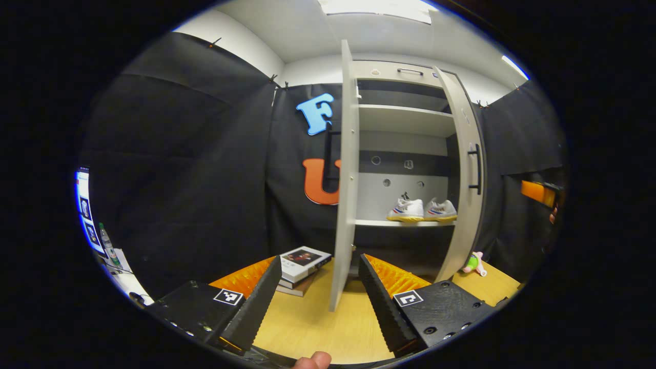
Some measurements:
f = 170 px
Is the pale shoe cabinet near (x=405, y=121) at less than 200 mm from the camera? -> no
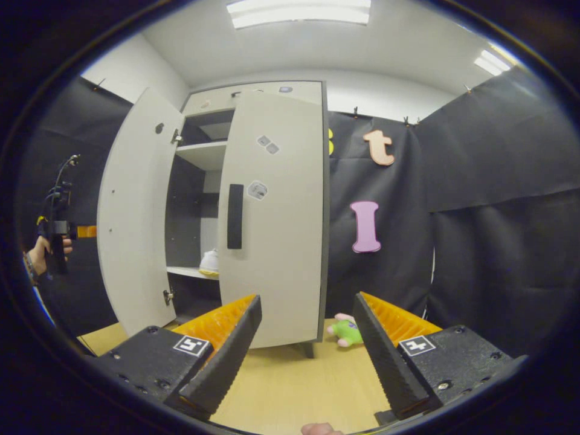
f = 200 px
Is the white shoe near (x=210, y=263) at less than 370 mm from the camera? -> no
